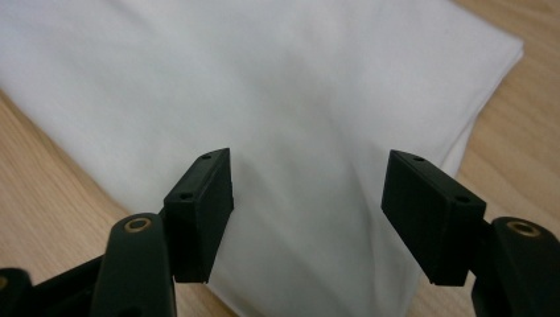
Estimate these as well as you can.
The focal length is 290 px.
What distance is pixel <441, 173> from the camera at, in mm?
79

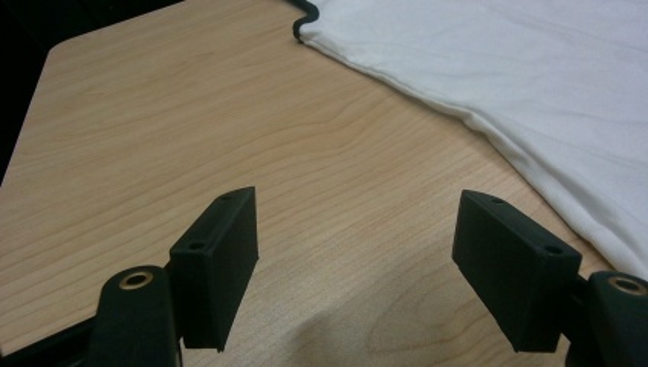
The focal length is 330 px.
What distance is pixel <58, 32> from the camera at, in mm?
999

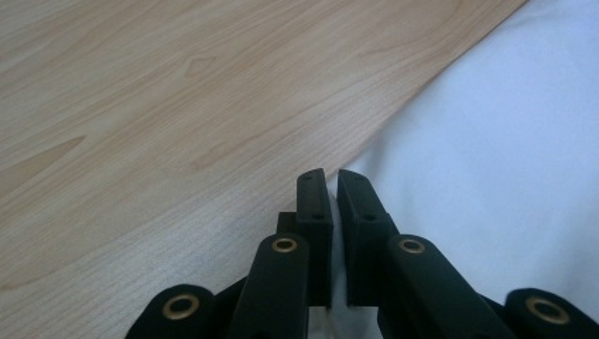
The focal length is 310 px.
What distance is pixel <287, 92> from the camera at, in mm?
173

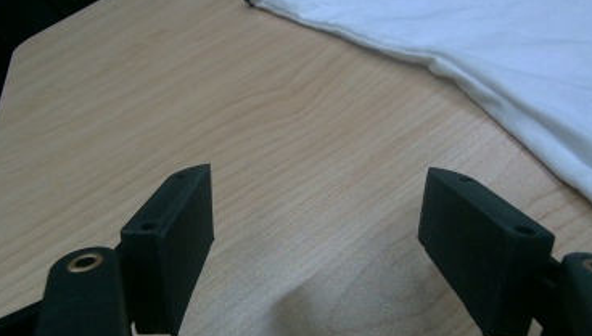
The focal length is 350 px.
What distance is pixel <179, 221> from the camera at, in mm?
75

